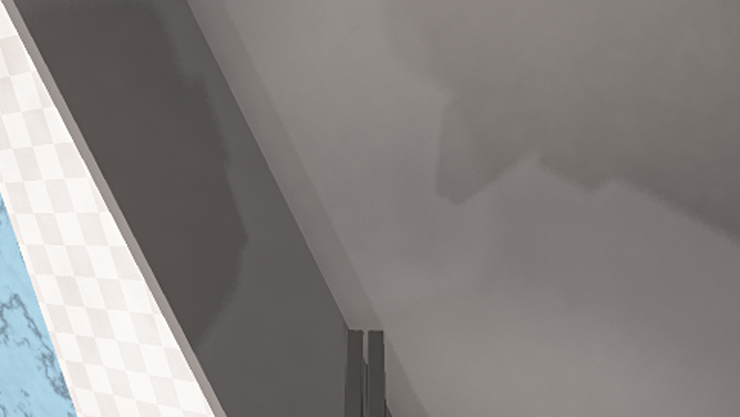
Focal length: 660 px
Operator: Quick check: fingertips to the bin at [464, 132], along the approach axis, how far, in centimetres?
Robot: 4.6
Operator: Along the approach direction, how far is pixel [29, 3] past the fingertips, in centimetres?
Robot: 5.0
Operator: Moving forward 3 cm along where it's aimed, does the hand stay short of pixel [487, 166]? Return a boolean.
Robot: True
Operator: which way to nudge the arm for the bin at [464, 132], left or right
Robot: right
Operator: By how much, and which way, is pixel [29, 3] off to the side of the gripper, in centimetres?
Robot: left by 8.0
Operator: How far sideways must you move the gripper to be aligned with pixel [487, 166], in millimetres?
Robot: right by 30
